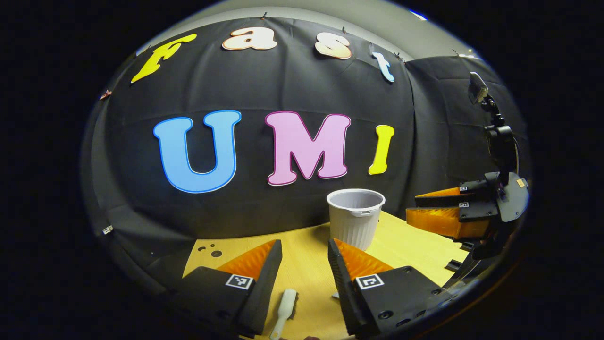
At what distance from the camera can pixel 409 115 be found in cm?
57.0

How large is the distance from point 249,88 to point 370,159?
0.516 m

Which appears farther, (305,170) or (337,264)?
(305,170)

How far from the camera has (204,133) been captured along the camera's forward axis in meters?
0.348

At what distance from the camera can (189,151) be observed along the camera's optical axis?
13.59 inches

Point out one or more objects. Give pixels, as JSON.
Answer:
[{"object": "small broom", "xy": [284, 311]}, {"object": "garbage bin", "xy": [355, 218]}, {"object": "wooden desktop", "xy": [306, 269]}]

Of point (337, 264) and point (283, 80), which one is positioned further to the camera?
point (283, 80)

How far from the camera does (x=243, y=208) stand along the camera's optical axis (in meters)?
0.451

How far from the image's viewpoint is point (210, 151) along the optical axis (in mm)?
362

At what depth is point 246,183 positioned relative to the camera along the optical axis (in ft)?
1.426

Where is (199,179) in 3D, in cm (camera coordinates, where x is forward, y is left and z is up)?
(36.8, 29.6, -2.3)

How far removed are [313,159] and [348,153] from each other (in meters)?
0.143

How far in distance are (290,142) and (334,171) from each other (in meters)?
0.190

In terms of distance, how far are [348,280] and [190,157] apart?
466 mm

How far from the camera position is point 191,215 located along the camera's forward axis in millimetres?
400

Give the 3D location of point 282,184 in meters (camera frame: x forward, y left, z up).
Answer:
(0.466, 0.060, -0.043)

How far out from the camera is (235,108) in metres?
0.362
